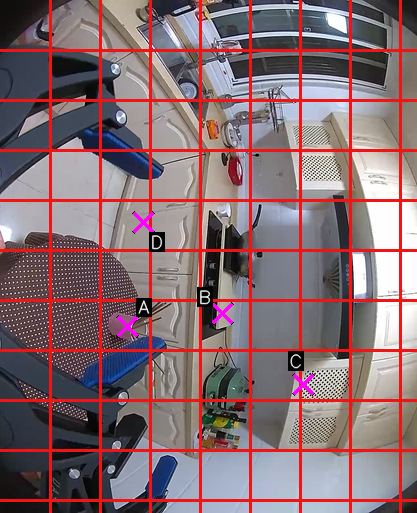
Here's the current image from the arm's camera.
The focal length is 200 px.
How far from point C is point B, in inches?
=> 26.8 in
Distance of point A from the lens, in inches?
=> I'd estimate 20.1 in.
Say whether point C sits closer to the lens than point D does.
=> yep
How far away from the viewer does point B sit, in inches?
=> Maybe 44.2 in.
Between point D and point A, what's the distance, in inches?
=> Around 34.6 in.
